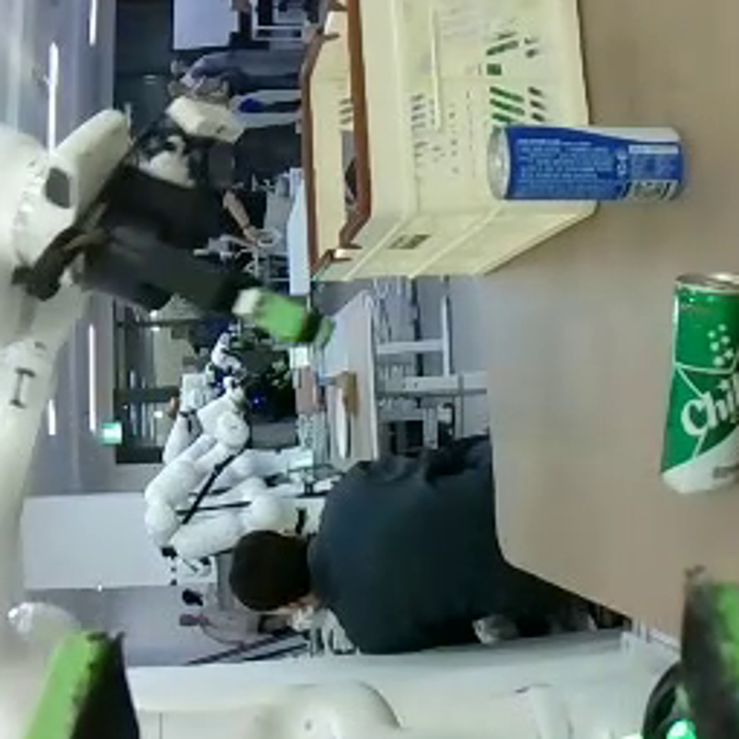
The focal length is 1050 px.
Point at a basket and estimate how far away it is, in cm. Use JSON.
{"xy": [447, 44], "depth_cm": 85.3}
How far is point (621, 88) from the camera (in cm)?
81.8
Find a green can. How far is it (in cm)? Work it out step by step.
Location: (717, 305)
Edges: (702, 490), (719, 276)
Size in pixels = sqrt((719 - 702)^2 + (490 - 276)^2) = 215 px
Real size: about 13.5 cm
Depth = focal length * real size / size in pixels = 1050 * 13.5 / 215 = 65.9 cm
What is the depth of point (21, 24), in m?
4.77
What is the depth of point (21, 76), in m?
4.77
